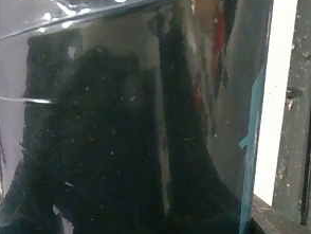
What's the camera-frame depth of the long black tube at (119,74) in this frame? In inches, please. 2.9 inches.
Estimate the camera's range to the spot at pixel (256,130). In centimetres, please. 9.1 centimetres.
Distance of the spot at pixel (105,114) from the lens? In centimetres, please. 7.6 centimetres.
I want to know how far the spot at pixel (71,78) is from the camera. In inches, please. 2.9 inches.
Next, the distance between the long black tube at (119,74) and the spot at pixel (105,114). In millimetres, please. 8 millimetres.
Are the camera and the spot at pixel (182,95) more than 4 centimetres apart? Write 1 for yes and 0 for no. 1
